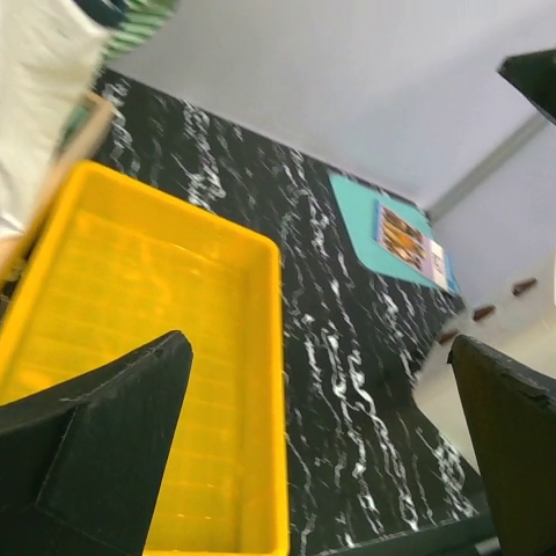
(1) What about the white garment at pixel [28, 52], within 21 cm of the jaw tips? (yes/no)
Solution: No.
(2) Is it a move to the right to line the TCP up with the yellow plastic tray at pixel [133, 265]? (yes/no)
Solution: No.
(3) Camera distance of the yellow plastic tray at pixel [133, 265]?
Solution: About 50.8 cm.
